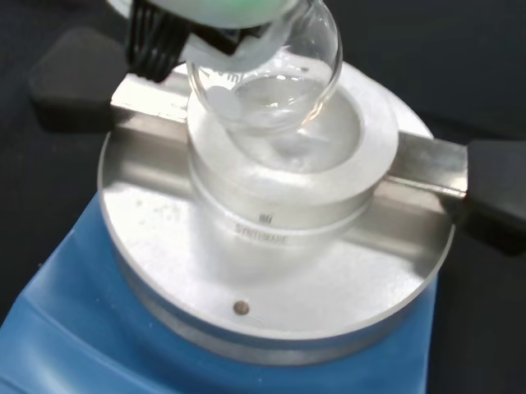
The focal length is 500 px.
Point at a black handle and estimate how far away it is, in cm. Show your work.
Location: (74, 81)
Opposite edges: (32, 70), (113, 91)
Apparent span = √((113 − 32)² + (91 − 70)²) = 84 px
Actual span ≈ 2.9 cm
Distance = focal length × actual span ÷ apparent span = 500 × 2.9 ÷ 84 = 17.3 cm
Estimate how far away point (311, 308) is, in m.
0.172
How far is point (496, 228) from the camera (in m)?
0.177
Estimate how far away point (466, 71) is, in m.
0.396
